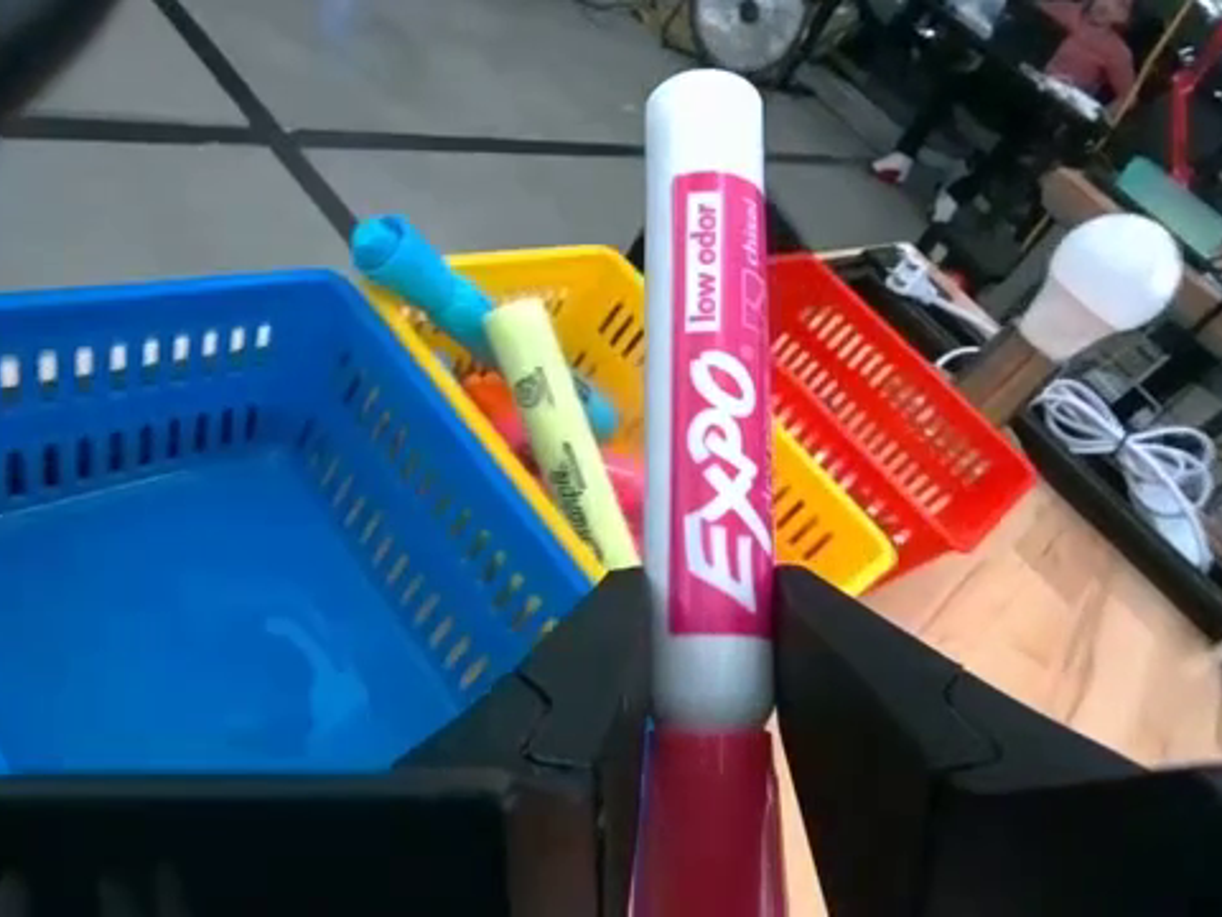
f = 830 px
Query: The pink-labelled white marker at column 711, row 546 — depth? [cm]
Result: Around 9.9cm.
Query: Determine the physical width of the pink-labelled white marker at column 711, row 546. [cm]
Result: Around 1.5cm.
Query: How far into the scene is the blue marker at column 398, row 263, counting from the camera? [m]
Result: Around 0.216m.
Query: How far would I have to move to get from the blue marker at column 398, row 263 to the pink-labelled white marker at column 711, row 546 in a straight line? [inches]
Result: Around 6.0in.
